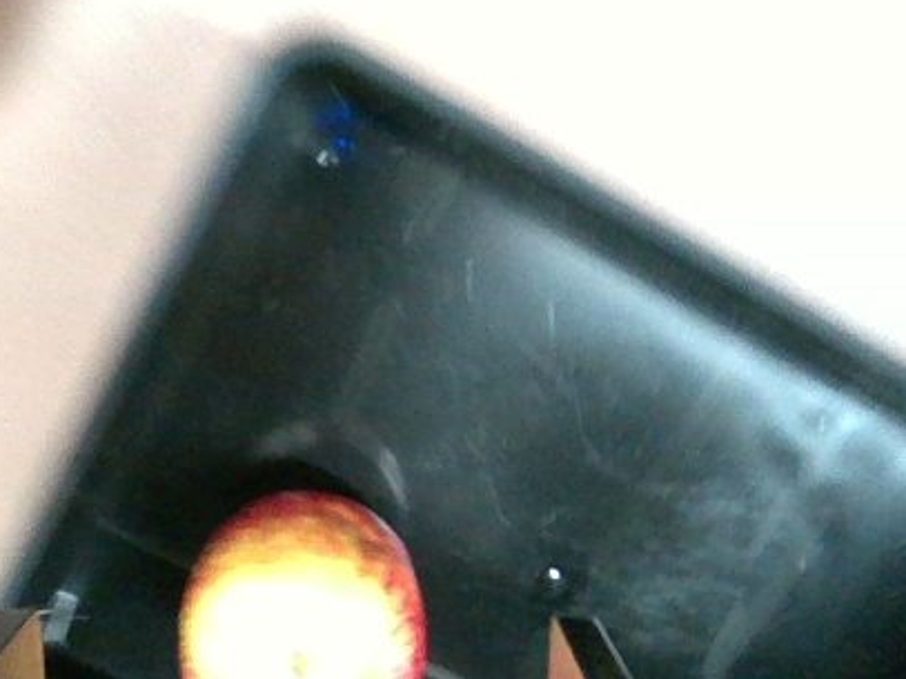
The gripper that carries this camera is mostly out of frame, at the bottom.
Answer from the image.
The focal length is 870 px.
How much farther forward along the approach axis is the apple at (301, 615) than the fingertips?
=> 0.063 m ahead.
